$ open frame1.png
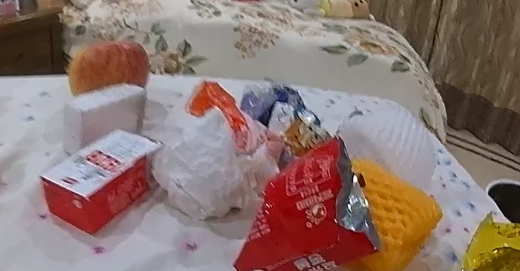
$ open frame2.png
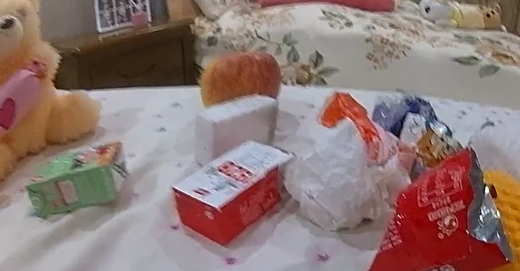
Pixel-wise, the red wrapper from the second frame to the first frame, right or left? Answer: left
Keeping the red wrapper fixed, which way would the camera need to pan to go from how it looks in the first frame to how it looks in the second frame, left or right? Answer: left
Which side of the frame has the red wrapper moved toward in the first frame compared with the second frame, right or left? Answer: left
